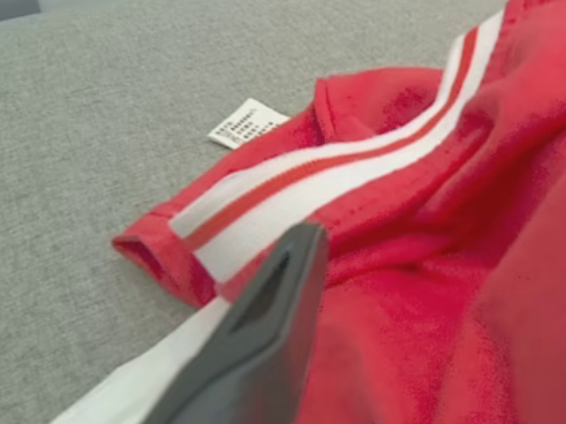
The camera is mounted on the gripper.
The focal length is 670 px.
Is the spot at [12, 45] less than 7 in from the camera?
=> No.
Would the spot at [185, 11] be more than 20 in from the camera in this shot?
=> No.
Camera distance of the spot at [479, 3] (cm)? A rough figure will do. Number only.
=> 34
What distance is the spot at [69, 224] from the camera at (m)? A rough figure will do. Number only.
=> 0.23
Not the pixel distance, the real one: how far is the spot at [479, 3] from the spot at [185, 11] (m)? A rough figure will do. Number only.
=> 0.15
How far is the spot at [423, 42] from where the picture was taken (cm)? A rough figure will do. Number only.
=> 31
